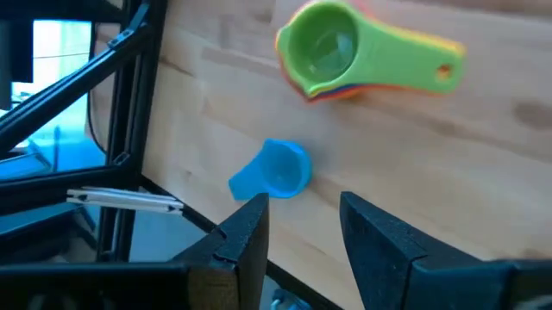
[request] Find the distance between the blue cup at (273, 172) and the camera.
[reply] It's about 0.311m away.
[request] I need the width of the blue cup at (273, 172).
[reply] It measures about 0.065m.
